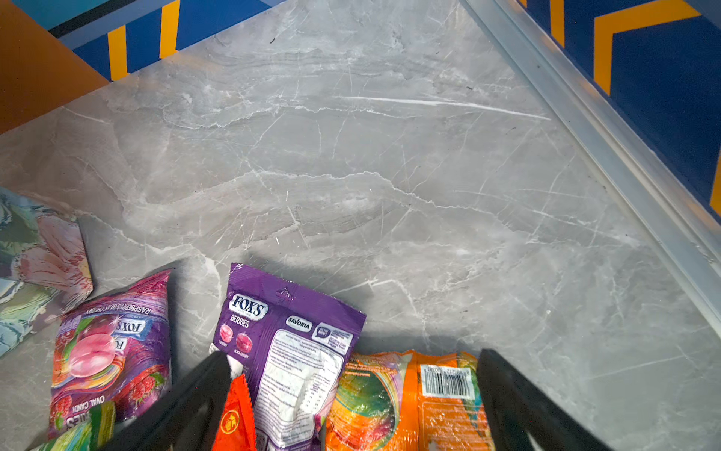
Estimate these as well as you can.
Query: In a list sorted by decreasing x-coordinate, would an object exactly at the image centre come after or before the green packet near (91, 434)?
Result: Before.
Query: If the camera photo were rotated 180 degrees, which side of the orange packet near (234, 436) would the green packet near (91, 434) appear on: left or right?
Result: Right.
